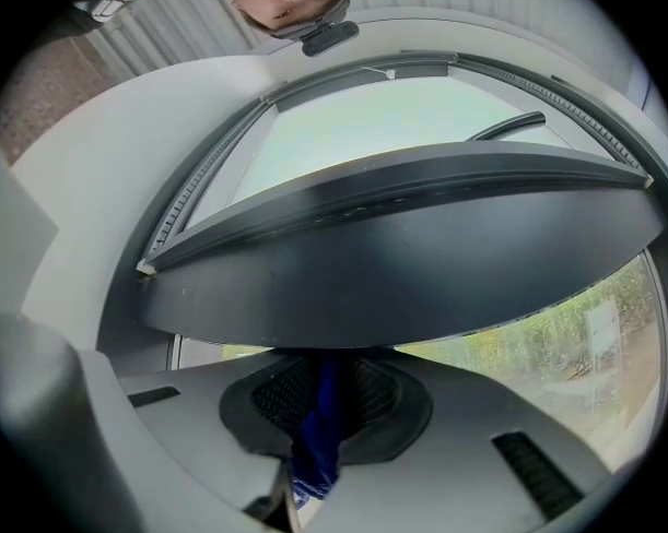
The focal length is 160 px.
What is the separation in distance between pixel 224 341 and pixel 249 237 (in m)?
0.070

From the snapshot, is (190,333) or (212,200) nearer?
(190,333)

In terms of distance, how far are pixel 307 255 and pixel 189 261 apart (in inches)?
4.88

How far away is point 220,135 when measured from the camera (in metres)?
0.320

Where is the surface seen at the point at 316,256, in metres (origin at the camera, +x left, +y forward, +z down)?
(0.010, 0.091, -0.006)

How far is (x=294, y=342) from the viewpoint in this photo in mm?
90

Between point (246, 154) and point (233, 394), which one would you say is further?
point (246, 154)

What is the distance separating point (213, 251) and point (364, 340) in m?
0.129

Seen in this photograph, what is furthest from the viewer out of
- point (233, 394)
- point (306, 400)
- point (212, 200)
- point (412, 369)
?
point (212, 200)

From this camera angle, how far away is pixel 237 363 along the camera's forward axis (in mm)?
66

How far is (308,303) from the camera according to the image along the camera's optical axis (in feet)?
0.275

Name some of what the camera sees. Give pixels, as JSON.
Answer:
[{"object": "blue cloth", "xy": [317, 446]}]

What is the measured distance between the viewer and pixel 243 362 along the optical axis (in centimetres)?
6.8

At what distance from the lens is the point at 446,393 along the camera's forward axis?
44 millimetres

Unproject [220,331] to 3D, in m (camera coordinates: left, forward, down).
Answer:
(0.069, 0.085, 0.040)

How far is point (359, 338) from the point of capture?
83 millimetres

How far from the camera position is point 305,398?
0.087m

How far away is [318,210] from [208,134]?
542 mm
